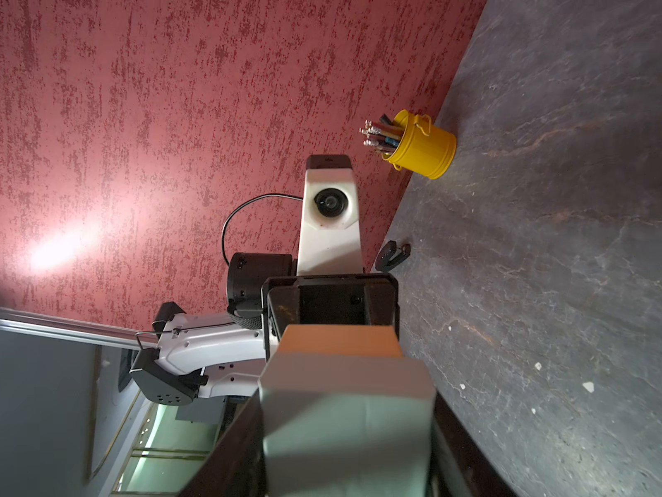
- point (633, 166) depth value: 26 cm
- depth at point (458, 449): 7 cm
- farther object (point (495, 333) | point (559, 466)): point (495, 333)
